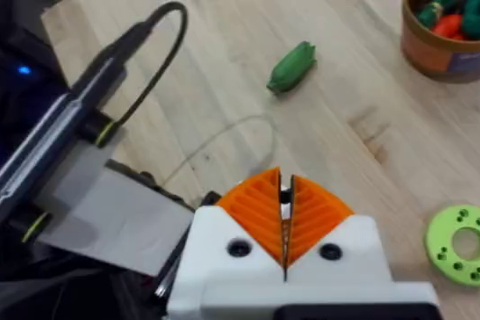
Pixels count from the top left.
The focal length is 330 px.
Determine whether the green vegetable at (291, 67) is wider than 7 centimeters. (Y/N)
N
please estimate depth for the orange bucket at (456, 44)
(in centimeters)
36.9 centimeters from the camera.
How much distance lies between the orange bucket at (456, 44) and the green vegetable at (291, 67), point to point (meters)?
Straight line: 0.209 meters.
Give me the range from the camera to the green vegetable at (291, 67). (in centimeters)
47.7 centimeters or so.
